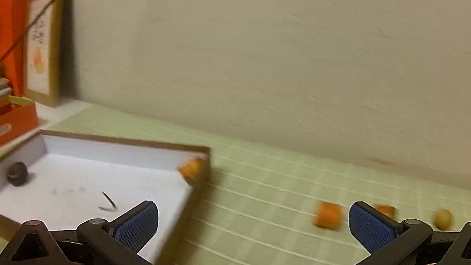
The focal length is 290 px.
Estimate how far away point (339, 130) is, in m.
0.465
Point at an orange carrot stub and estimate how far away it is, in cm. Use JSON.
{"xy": [329, 213], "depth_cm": 30.8}
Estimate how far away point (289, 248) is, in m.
0.288
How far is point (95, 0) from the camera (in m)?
0.586
